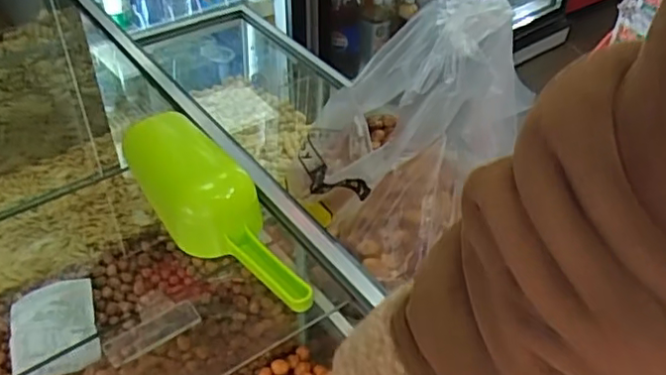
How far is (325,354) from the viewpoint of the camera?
630mm

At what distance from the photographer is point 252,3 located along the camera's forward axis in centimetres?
157.5

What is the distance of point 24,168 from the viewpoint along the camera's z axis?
2.253 ft

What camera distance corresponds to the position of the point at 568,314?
200 mm

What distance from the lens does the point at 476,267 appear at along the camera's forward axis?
0.827 feet

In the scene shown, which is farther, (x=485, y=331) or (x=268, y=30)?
(x=268, y=30)

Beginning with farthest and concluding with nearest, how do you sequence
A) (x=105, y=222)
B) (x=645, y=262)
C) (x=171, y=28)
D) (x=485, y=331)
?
(x=171, y=28), (x=105, y=222), (x=485, y=331), (x=645, y=262)

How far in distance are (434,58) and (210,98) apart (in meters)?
0.70

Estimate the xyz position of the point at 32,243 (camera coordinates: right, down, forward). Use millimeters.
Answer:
(-303, 56, 625)

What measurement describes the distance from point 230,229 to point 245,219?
1.6 cm

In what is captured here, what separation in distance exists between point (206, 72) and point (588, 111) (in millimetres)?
1472

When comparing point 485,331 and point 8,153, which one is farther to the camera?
point 8,153

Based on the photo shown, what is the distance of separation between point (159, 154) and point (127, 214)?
0.526 feet

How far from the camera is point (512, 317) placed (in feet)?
0.75

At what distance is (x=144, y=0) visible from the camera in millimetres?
1394

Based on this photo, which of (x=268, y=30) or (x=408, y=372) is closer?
(x=408, y=372)

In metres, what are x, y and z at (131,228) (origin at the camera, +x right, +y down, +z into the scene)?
(-0.210, 0.043, 0.645)

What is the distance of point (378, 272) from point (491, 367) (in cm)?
37.9

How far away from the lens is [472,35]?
490 mm

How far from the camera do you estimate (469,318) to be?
257mm

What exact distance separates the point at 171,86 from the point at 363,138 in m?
0.21

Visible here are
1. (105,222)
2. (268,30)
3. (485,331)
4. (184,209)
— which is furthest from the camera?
(268,30)

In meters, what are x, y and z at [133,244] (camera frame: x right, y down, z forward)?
(-0.205, 0.058, 0.637)
